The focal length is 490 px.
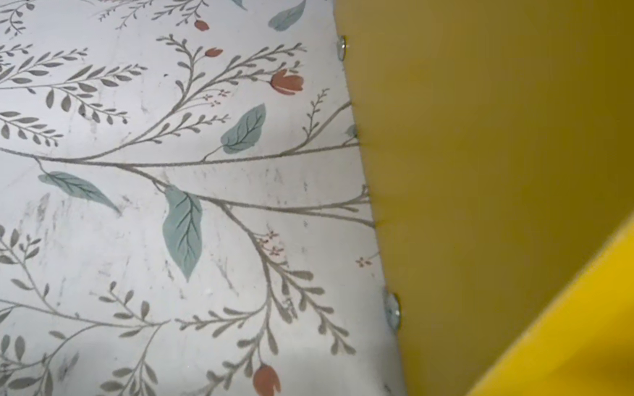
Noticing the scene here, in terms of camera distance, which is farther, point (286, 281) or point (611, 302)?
point (286, 281)

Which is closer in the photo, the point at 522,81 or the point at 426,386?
the point at 522,81

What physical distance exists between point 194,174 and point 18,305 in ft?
0.260

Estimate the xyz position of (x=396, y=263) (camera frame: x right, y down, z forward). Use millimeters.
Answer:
(23, 19, 161)

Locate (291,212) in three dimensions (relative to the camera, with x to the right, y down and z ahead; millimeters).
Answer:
(-11, 5, 186)

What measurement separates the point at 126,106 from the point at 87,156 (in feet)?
0.102

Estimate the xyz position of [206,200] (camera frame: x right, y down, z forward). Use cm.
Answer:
(-4.4, 0.1, 18.5)

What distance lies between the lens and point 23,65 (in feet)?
0.728

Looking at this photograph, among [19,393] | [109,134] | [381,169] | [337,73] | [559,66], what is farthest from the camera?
[337,73]

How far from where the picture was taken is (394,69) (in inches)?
6.26

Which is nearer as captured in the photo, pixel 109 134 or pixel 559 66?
pixel 559 66

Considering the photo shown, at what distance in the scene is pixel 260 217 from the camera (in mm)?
183

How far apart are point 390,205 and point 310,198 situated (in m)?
0.037

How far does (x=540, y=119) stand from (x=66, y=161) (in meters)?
0.175

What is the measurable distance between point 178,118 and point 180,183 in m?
0.036

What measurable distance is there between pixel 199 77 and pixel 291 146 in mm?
60

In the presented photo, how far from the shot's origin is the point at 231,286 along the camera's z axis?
0.166 meters

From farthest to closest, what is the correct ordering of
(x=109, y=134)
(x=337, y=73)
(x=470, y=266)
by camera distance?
(x=337, y=73) → (x=109, y=134) → (x=470, y=266)

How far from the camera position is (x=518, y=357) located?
9.7cm

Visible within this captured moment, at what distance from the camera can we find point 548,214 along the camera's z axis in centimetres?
8.2

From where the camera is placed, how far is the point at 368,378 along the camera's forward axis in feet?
0.504

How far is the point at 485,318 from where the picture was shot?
0.102 m

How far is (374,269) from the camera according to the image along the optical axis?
0.576 feet
